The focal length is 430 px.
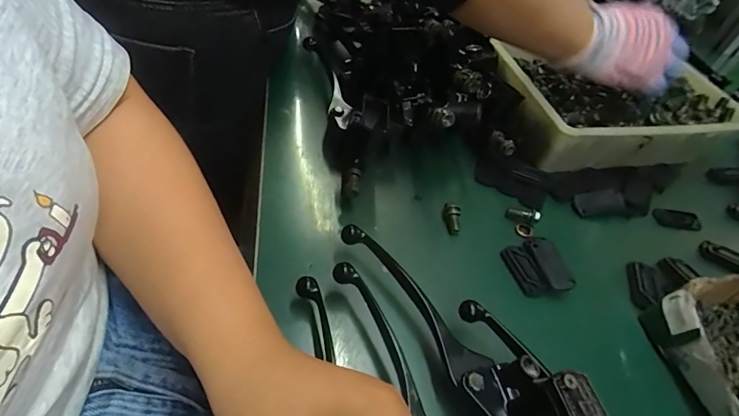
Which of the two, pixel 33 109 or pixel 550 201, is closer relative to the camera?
pixel 33 109

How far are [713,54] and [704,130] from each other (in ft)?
1.306

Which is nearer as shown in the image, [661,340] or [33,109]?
[33,109]

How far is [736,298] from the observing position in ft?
1.256

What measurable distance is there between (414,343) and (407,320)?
17mm

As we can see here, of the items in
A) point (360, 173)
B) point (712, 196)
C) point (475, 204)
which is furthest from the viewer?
point (712, 196)

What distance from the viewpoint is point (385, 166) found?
17.07 inches

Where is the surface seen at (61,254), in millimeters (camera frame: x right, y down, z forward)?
(-125, 19, 168)

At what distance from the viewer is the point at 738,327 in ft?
1.176

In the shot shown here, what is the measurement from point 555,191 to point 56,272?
1.353 ft

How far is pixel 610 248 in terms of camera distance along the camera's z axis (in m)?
0.437

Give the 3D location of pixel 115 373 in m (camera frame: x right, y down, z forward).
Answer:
(-0.153, 0.100, 0.249)

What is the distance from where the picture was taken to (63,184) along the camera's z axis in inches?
6.62

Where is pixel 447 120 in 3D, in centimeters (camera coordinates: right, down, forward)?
(6.5, -7.4, 37.1)

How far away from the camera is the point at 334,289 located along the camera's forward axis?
327 millimetres

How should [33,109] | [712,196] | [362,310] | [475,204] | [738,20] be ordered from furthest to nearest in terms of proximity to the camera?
[738,20], [712,196], [475,204], [362,310], [33,109]

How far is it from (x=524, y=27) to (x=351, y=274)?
0.807ft

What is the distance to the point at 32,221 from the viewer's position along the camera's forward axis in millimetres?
153

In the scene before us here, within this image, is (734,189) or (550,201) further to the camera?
(734,189)

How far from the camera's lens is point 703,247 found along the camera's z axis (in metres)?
0.424

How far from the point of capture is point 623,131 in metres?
0.415

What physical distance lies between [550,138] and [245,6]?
32.1cm

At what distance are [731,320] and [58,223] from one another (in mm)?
472
